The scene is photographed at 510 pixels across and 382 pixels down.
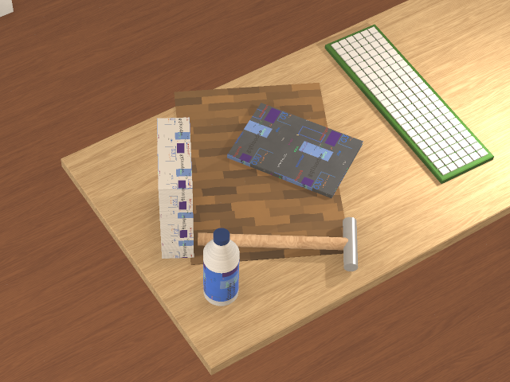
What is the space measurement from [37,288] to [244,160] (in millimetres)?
907

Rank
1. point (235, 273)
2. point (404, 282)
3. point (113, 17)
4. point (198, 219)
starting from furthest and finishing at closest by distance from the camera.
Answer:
point (113, 17)
point (404, 282)
point (198, 219)
point (235, 273)

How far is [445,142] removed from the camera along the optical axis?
9.005 ft

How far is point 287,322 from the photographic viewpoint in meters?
2.488

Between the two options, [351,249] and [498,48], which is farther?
[498,48]

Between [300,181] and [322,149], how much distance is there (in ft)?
0.312

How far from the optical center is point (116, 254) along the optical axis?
3454 mm

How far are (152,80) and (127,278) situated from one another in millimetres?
681

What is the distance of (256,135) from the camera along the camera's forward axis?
9.029 ft

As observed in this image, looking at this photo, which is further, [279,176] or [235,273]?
[279,176]

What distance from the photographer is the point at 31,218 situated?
3518 millimetres

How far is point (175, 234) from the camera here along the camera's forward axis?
2.508 meters

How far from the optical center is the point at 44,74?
3834mm

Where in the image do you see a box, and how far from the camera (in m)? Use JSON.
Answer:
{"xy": [175, 187], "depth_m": 2.400}

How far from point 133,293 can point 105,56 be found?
826mm

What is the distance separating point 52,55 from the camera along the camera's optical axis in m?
3.881

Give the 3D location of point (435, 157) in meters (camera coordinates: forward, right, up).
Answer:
(2.719, 0.364, 0.067)

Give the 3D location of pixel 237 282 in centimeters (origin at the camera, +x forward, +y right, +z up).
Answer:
(248.6, -3.2, -17.0)

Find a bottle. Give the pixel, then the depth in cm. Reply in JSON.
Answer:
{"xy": [221, 269], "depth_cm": 241.3}
